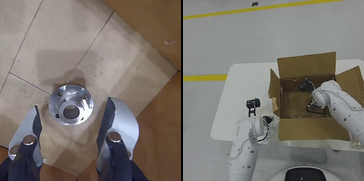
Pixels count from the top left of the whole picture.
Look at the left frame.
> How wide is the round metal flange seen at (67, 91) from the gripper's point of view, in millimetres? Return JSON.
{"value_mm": 54}
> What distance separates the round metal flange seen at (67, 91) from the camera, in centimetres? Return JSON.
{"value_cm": 14.9}
